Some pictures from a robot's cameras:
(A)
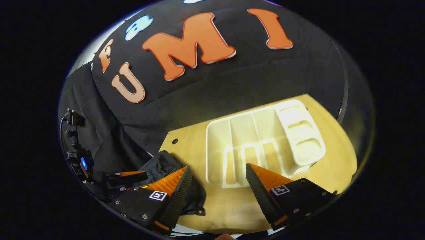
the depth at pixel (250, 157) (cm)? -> 38.8 cm
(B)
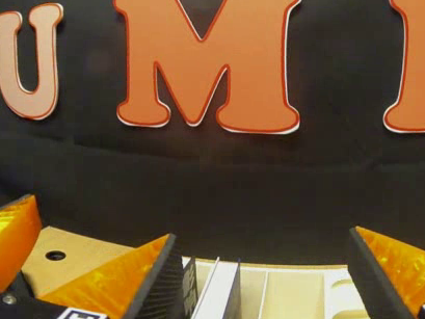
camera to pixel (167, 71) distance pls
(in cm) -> 59.9 cm
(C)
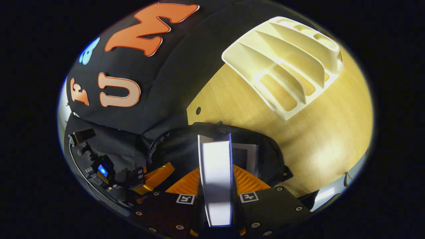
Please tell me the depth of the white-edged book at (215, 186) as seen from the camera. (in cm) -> 9.8 cm
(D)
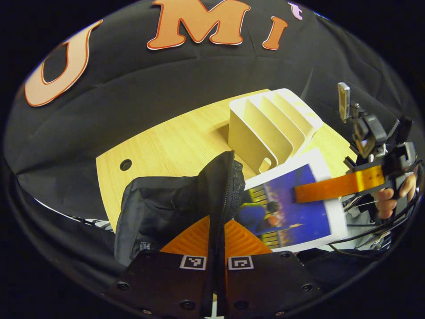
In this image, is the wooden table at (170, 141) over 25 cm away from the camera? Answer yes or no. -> yes
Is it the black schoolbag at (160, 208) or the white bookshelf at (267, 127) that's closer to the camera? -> the black schoolbag
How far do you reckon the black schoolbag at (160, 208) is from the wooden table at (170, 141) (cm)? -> 31.1 cm
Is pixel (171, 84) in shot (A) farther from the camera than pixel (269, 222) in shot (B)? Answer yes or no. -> no
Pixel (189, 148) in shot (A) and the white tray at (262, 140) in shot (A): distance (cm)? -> 40.6 cm
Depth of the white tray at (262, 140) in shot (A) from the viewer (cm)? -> 40.6 cm
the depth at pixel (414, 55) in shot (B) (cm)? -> 48.2 cm
